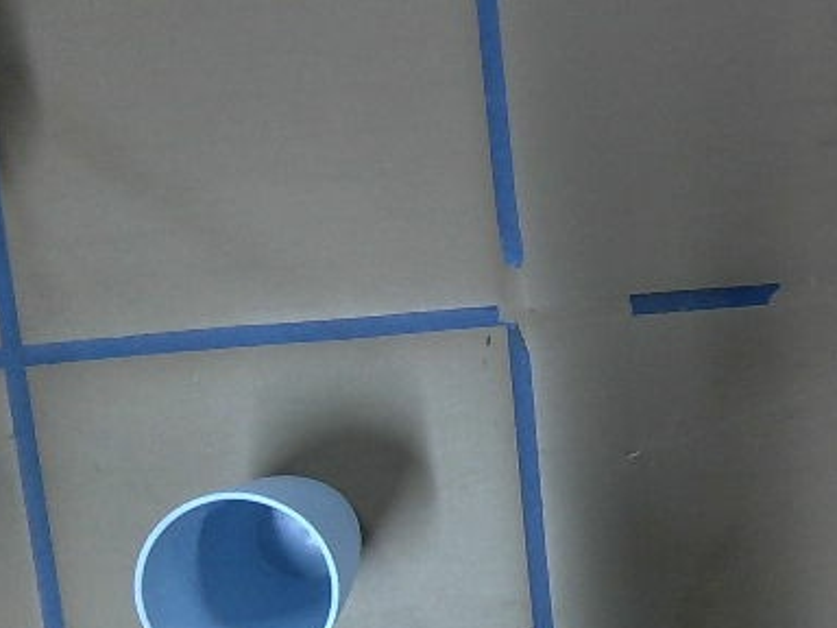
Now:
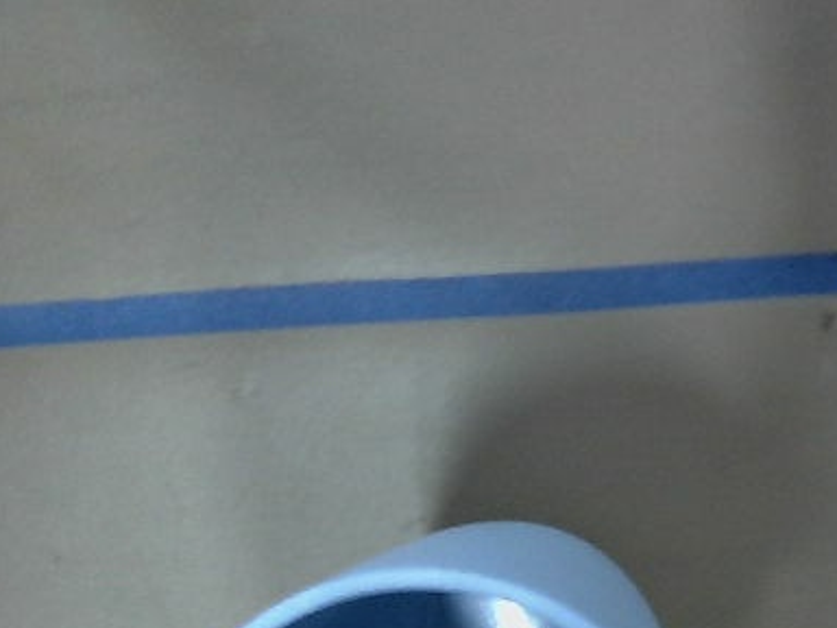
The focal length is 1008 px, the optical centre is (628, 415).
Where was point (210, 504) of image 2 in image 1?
[176, 439]
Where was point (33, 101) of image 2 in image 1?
[88, 241]
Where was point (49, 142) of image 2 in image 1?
[96, 261]
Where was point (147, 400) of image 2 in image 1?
[144, 386]
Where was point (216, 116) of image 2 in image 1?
[178, 247]
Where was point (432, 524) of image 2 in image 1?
[289, 447]
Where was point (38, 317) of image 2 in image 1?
[89, 346]
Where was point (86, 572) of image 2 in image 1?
[112, 476]
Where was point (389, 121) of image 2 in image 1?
[262, 247]
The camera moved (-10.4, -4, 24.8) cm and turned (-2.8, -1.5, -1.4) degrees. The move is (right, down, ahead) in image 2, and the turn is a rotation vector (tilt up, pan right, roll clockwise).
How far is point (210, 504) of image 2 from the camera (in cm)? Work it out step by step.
Same point in image 1: (176, 439)
Lens distortion: small
Corrected for the turn = (176, 439) rotated by (2.8, 1.5, 1.4) degrees = (207, 379)
Shift in y = 379 - 504 = -125 px
Pixels from centre = 379 - 415 = -36 px
Depth = (focal length * move down - pixels from centre * move ahead) / shift = (1008 * (-4) - (-36) * 24.8) / (-125) = (-4032 - (-892.8)) / (-125) = -3139.2 / (-125) = 25.1 cm
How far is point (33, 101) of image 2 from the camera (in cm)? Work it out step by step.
Same point in image 1: (88, 241)
Lens distortion: small
Corrected for the turn = (88, 241) rotated by (2.8, 1.5, 1.4) degrees = (121, 180)
Shift in x = 121 - 33 = 88 px
Pixels from centre = 121 - 628 = -507 px
Depth = (focal length * move right - pixels from centre * move ahead) / shift = (1008 * (-10.4) - (-507) * 24.8) / 88 = (-10483.2 - (-12573.6)) / 88 = 2090.4 / 88 = 23.8 cm
